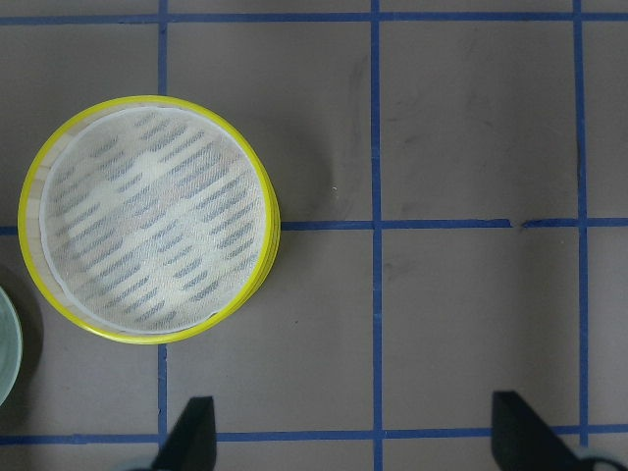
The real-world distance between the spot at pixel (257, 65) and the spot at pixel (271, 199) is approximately two hundred one millimetres.
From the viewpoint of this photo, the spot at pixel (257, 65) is five hundred fourteen millimetres away.
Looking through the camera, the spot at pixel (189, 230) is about four hundred twenty-eight millimetres away.
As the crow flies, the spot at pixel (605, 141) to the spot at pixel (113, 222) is five hundred forty millimetres.
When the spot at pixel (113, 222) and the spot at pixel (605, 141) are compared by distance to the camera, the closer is the spot at pixel (113, 222).
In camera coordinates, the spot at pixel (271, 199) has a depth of three hundred ninety-seven millimetres.
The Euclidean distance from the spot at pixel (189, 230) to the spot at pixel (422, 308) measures two hundred seventy-one millimetres.
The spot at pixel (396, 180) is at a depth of five hundred sixteen millimetres.
